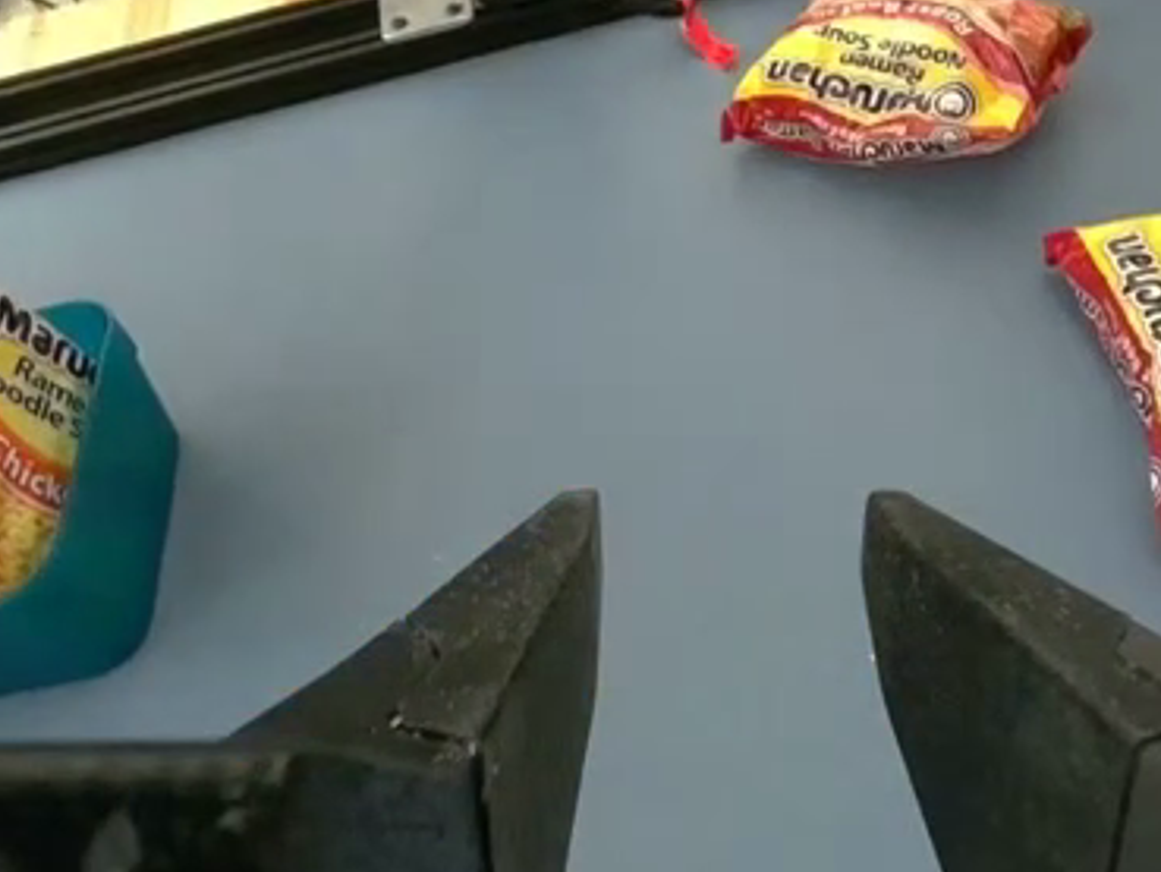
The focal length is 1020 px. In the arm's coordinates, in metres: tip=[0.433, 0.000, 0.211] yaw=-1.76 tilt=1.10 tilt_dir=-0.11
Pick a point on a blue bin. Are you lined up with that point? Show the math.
Blue bin: pixel (55, 583)
Where the gripper would land if lowered straight down: below the picture
Error right in the picture ≈ -0.216 m
Error up in the picture ≈ 0.098 m
Picture right, in the arm's axes = (cos(yaw), sin(yaw)) = (cos(-1.76), sin(-1.76)) = (-0.188, -0.982)
Picture up, in the arm's axes = (-sin(yaw), cos(yaw)) = (0.982, -0.188)
Move = error right × picture right + error up × picture up = -0.216 × (-0.188, -0.982) + 0.098 × (0.982, -0.188) = (0.137, 0.194) m
Goal = tip + move = (0.433, 0.000) + (0.137, 0.194) = (0.570, 0.194) m
Distance to move = √(0.137² + 0.194²) = 0.237 m
Lined up (within 0.02 m)? 0.237 ≥ 0.02, so no
